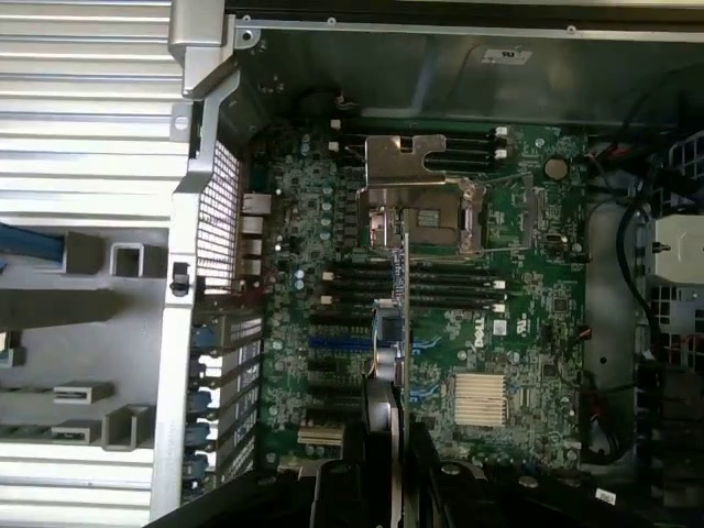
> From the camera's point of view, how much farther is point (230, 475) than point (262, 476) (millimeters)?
Around 221 mm.
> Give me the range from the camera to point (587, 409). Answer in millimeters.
Around 378 mm.
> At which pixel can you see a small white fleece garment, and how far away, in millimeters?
Not in the image.
